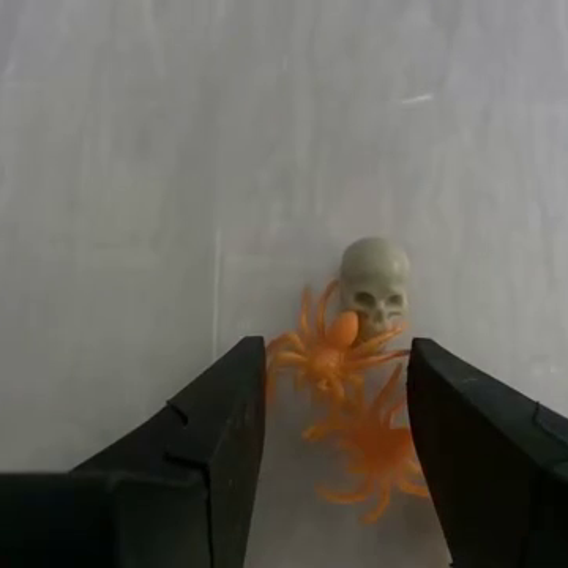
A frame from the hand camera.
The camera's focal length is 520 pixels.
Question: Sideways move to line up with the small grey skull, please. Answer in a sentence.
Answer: For the fingers to line up with the small grey skull, the hand should shift 7 mm to the right.

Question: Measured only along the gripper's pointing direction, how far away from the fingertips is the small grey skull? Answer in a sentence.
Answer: Only counting the approach direction, the small grey skull is forward of the fingertip plane by 13 mm.

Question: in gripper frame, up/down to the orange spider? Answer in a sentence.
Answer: Looking through the wrist camera, the vertical separation between the gripper's forward line and the orange spider is 2 mm up.

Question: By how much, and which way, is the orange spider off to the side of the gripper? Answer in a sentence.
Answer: With respect to the gripper tips, the lateral displacement of the orange spider is 3 mm to the left.

